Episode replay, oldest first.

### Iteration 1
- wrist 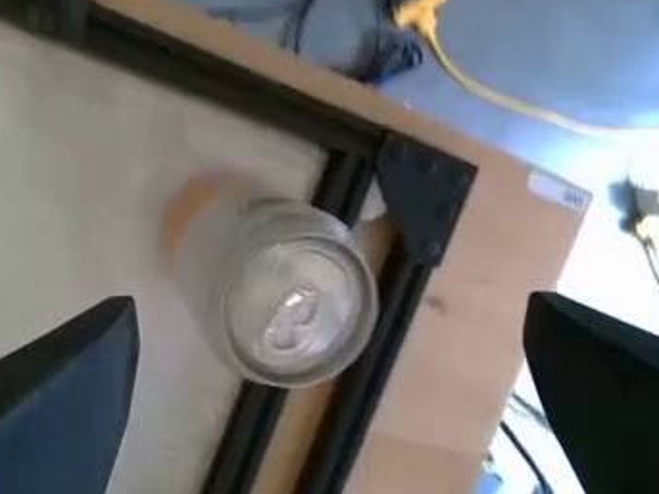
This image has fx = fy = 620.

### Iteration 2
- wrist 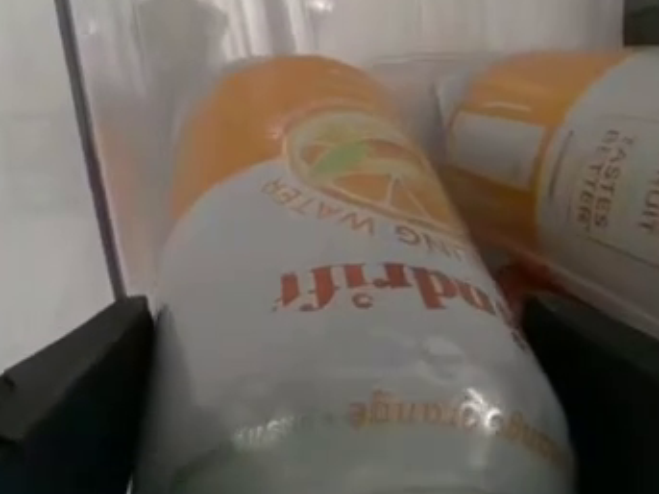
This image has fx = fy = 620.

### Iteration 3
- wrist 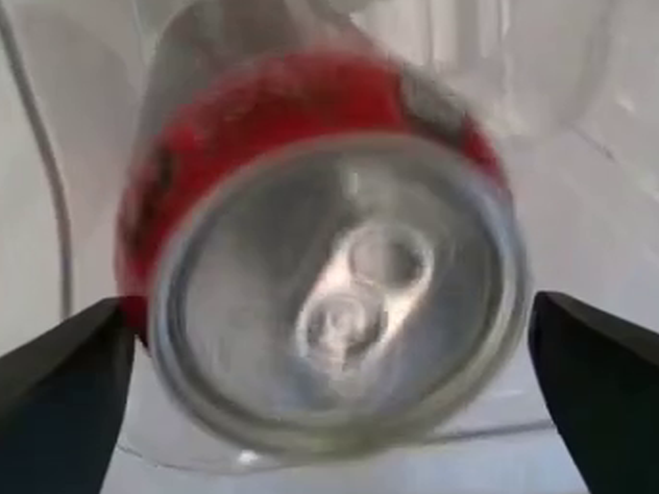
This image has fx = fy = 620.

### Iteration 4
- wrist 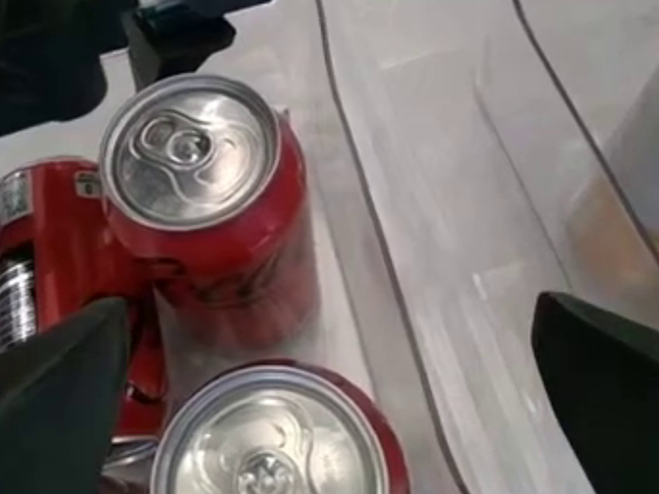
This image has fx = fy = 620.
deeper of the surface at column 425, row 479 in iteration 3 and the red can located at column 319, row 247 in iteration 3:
The surface at column 425, row 479 in iteration 3
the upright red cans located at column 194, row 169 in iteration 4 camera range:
18.6 cm
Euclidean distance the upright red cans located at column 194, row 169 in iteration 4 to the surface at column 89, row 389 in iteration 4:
10.8 cm
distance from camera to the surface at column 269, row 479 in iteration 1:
37.5 cm
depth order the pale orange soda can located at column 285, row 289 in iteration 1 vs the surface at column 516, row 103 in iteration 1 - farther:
The surface at column 516, row 103 in iteration 1
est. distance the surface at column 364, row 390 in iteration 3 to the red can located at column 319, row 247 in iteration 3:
3.0 cm
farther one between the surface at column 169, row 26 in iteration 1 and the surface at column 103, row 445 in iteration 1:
The surface at column 169, row 26 in iteration 1
